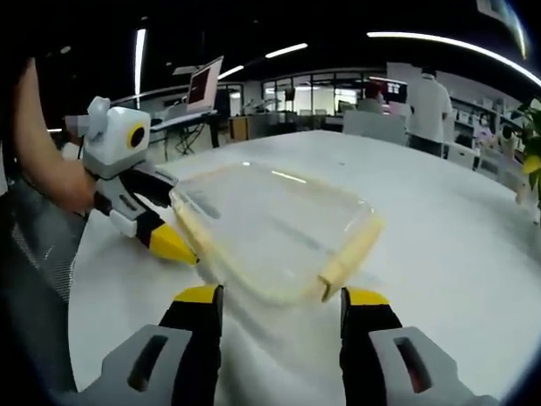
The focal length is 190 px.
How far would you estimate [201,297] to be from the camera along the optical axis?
0.085 meters

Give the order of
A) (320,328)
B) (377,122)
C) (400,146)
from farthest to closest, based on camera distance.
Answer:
(377,122) → (400,146) → (320,328)

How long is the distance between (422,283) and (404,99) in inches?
127.51

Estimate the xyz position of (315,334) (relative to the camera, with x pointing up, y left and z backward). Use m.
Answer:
(-0.094, -0.031, -0.109)

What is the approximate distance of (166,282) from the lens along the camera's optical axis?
156 mm

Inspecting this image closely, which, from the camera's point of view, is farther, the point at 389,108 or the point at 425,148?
the point at 389,108

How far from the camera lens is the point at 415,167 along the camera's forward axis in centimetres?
44.0

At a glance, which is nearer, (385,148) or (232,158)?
(232,158)

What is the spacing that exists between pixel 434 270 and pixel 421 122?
7.484 feet

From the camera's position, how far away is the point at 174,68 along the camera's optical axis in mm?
3849

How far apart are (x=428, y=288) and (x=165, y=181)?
31.1 centimetres

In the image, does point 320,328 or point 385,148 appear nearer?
point 320,328

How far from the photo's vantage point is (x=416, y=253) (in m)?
0.163

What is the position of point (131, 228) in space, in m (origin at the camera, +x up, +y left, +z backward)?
(-0.022, 0.126, -0.137)

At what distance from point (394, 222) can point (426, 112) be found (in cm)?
222.0

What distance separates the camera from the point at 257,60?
165.27 inches

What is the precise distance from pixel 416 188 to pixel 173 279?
0.443m

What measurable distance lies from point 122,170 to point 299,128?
5206mm

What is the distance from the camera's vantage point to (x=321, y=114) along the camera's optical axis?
482.6cm

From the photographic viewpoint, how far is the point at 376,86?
79.96 inches

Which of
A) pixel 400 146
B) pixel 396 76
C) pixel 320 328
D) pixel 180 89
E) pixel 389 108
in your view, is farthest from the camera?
pixel 180 89

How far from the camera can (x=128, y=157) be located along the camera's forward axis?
6.25 inches

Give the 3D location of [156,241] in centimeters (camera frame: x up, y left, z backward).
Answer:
(-3.4, 10.2, -14.7)
